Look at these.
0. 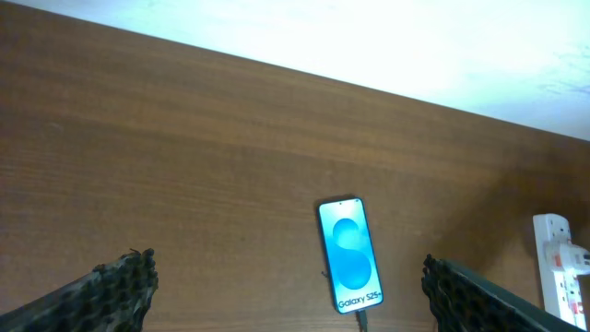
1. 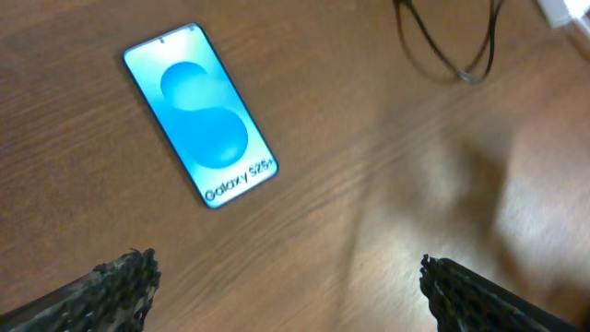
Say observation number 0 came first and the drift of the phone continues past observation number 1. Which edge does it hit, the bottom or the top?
The top.
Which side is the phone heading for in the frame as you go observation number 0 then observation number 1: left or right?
Left.
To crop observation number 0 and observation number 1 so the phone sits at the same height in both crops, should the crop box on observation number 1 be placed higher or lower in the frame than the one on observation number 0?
Higher.
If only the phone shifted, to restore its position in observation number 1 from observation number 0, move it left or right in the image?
Left.
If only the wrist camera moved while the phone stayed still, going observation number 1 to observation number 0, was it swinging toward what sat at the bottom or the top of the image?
The top.
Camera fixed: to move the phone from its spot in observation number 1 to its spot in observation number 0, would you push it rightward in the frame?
Yes.
